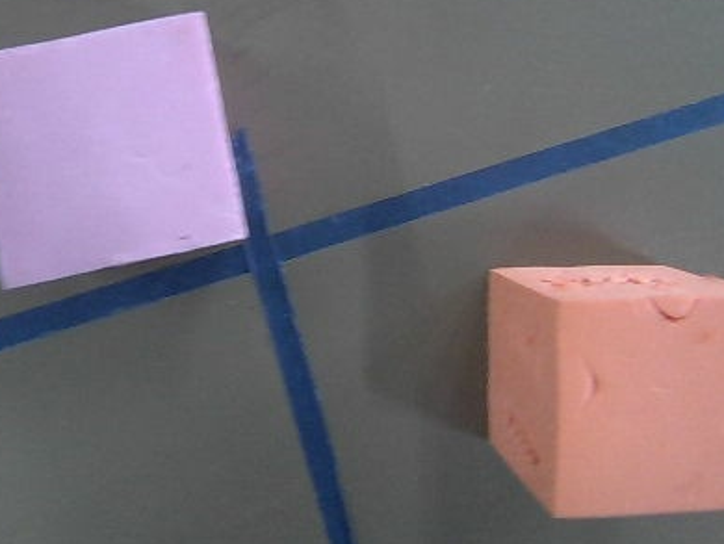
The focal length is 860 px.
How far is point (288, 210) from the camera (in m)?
0.28
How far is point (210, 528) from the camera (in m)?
0.28
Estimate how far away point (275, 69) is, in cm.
28.4
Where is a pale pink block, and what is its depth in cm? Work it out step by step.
Location: (99, 130)
Endpoints: (80, 36), (125, 262)
Span in the image = sqrt((125 - 80)^2 + (262 - 36)^2) = 230 px
Actual span ≈ 5.9 cm
Depth = focal length * actual span / span in the image = 860 * 5.9 / 230 = 22.1 cm
